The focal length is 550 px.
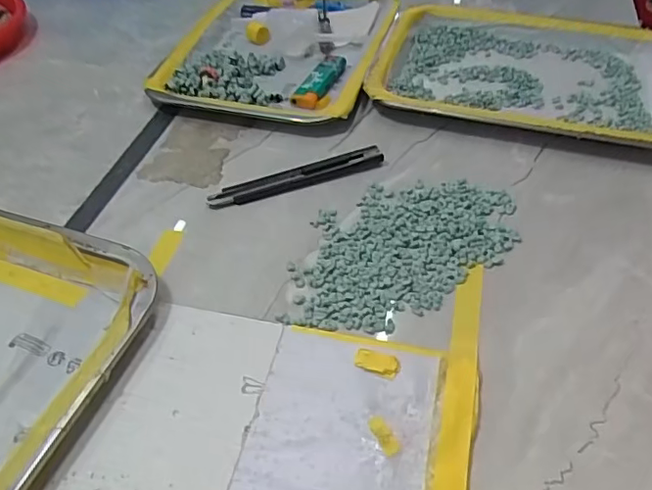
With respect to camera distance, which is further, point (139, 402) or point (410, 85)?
point (410, 85)

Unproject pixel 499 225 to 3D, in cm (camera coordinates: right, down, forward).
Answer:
(11.9, -1.3, 37.8)

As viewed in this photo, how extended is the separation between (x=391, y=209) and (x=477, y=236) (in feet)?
0.208

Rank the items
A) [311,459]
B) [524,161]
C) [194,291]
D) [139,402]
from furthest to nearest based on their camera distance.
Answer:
[524,161], [194,291], [139,402], [311,459]

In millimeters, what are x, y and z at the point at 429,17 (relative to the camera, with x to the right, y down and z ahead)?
(112, -246, 596)

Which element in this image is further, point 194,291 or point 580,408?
point 194,291

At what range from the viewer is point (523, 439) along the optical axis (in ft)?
0.901

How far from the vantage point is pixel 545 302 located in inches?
13.30

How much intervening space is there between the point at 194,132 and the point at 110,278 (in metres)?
0.178

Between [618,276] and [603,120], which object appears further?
[603,120]

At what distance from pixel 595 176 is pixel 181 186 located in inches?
12.42

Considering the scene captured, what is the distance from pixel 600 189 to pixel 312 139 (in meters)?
0.227

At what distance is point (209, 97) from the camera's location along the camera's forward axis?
0.501 metres

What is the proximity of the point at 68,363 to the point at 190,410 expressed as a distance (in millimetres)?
82

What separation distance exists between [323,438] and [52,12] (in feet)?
2.042

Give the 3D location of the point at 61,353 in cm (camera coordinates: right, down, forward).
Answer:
(-15.3, 6.3, 31.9)

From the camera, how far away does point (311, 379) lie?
0.978 ft

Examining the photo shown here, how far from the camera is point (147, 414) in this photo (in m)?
0.289

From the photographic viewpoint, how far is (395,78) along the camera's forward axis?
0.513 metres

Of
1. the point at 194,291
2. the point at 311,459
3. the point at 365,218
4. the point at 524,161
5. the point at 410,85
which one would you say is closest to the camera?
the point at 311,459

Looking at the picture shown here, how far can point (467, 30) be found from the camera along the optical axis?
1.904 ft

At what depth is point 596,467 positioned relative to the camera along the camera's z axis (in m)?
0.265

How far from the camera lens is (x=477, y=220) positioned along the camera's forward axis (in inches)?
14.90
